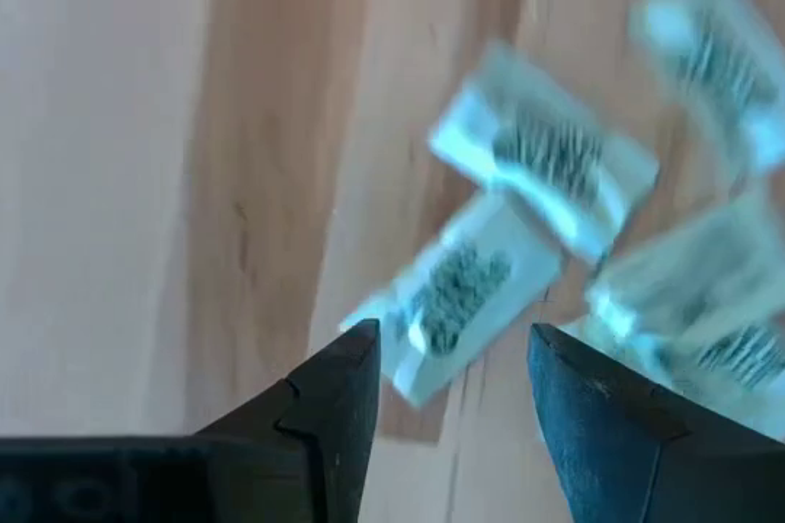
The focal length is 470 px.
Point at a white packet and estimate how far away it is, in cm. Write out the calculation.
Position in the image: (521, 137)
Endpoints: (459, 91), (629, 213)
Apparent size = sqrt((629 - 459)^2 + (213 - 91)^2) = 209 px
Physical size: about 6.2 cm
Distance = focal length * physical size / apparent size = 470 * 6.2 / 209 = 13.9 cm
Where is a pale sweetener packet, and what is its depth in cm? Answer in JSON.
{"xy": [721, 60], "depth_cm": 13.8}
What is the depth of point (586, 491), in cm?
7.9
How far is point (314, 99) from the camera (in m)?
0.136
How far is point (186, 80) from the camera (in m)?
0.134
